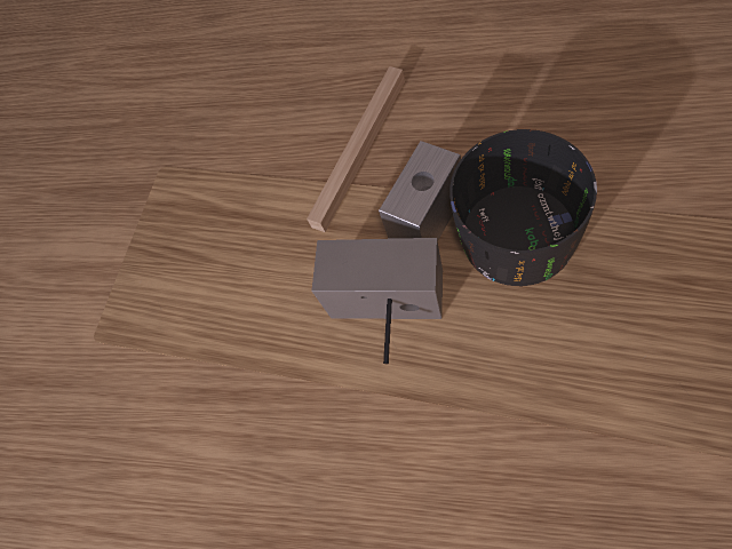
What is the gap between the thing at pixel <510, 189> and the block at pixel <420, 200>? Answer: about 7 mm
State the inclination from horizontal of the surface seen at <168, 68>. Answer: about 0°
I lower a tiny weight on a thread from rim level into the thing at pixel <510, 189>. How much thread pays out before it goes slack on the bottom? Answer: about 81 mm
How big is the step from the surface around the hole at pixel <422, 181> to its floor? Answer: about 25 mm
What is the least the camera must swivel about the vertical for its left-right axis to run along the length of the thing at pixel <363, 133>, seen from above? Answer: about 65°
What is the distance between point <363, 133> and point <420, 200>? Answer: about 141 mm
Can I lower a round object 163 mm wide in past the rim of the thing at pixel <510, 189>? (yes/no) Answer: no
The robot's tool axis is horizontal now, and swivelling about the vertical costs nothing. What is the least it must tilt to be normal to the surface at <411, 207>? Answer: about 90°
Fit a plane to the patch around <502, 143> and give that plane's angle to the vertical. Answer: about 1°
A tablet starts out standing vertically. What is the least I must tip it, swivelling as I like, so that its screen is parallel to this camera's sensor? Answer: about 64°
